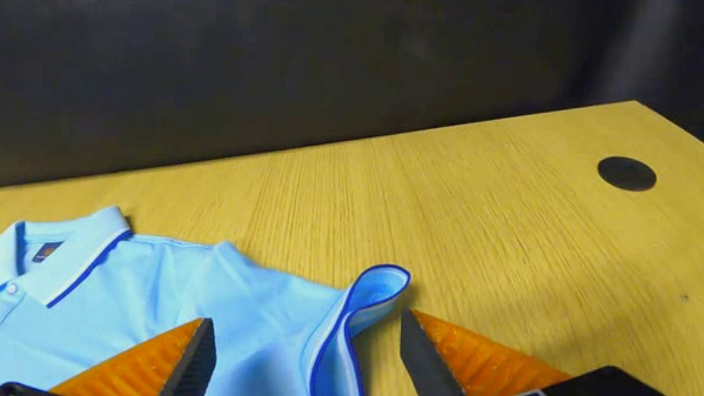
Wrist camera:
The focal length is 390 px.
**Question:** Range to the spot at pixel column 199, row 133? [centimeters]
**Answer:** Somewhere near 38.0 cm.

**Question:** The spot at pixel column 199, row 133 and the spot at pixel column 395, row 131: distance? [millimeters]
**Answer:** They're about 219 mm apart.

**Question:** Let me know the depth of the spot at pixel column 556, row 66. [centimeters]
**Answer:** Around 38.0 cm.

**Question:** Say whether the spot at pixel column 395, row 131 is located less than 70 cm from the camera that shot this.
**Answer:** yes

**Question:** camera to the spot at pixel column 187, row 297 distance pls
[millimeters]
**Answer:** About 225 mm.

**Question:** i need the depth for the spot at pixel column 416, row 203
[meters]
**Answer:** 0.291 m from the camera.

